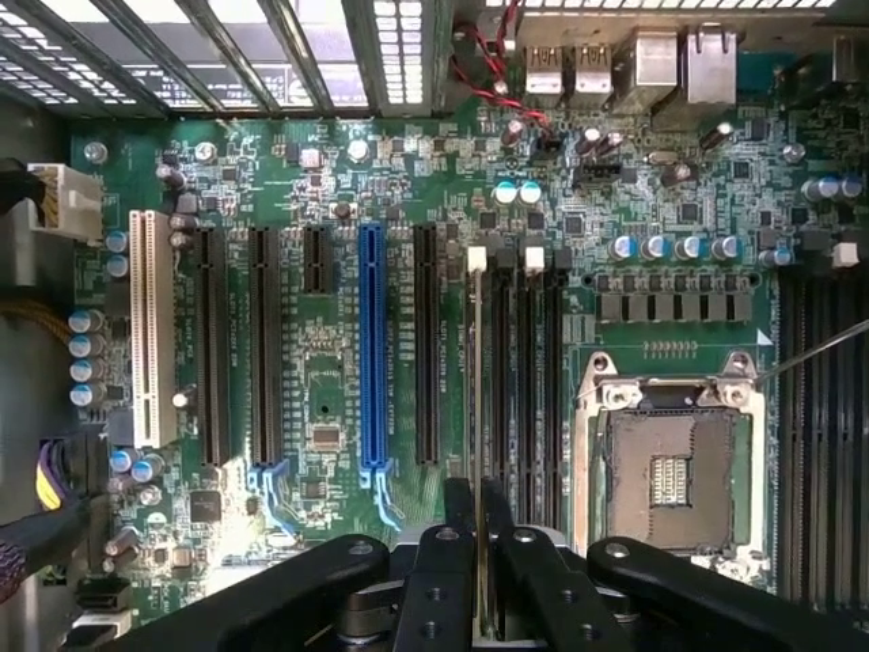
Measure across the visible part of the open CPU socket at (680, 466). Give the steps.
True size ~ 7.7 cm
Edges: (573, 468), (764, 466)
Apparent size = sqrt((764 - 573)**2 + (468 - 466)**2) = 191 px
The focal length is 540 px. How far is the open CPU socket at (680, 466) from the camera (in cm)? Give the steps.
Distance = focal length * true size / apparent size = 540 * 7.7 / 191 = 21.8 cm
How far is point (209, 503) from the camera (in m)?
0.207
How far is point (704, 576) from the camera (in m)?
0.091
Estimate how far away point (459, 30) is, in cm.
17.4
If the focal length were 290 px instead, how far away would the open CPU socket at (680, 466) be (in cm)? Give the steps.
Distance = focal length * true size / apparent size = 290 * 7.7 / 191 = 11.7 cm
